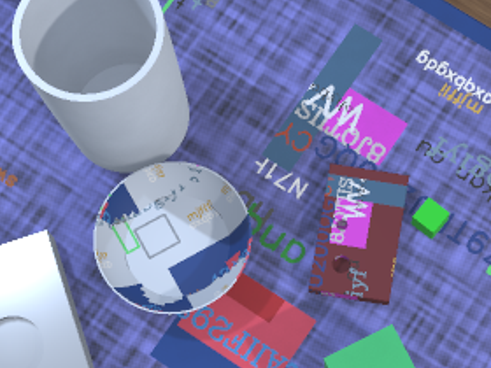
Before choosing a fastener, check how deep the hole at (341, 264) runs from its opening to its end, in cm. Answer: 0.6
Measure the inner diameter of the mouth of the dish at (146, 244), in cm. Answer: 9.4
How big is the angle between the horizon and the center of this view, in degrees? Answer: 72
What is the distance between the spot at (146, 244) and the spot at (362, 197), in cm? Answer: 13.9
